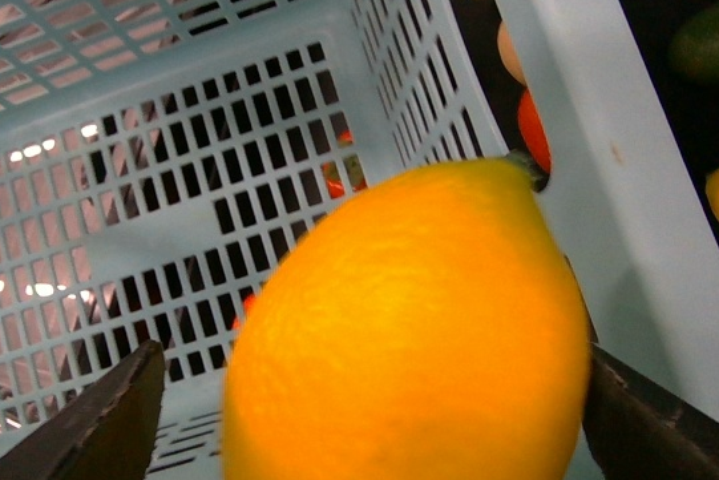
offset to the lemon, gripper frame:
right: 0.2 in / up: 0.7 in / back: 0.7 in
